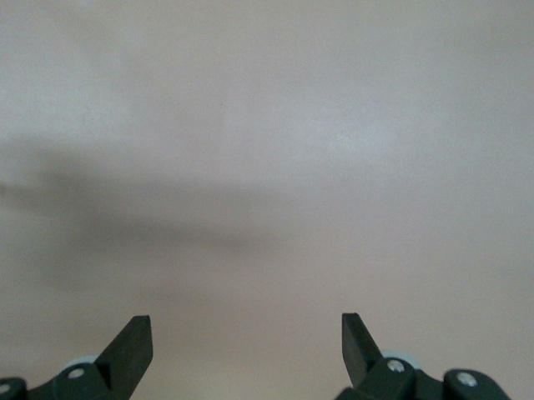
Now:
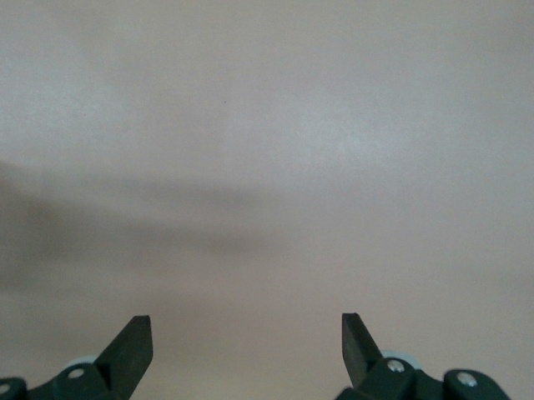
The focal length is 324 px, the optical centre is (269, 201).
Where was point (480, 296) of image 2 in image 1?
[465, 284]
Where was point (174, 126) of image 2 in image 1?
[175, 128]
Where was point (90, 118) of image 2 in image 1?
[97, 122]
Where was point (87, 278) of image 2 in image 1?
[96, 271]
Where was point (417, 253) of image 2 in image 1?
[405, 244]
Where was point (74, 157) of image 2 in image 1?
[83, 158]
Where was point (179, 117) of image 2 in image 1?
[179, 120]
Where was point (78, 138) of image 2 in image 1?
[86, 141]
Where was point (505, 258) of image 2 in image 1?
[488, 248]
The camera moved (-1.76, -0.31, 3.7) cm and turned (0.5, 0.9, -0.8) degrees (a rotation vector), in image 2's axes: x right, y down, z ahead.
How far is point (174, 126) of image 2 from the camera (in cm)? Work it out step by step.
In image 1: (175, 128)
Lens distortion: small
Without the rotation = (175, 128) rotated by (-0.5, -0.9, 0.8) degrees = (171, 129)
Disparity in x = 171 − 174 = -3 px, too small to triangulate
Estimated depth ≈ 55.5 cm
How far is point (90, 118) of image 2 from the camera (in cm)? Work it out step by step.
In image 1: (97, 122)
Lens distortion: small
Without the rotation = (97, 122) rotated by (-0.5, -0.9, 0.8) degrees = (92, 122)
Disparity in y = 122 − 118 = 4 px, too small to triangulate
Estimated depth ≈ 55.9 cm
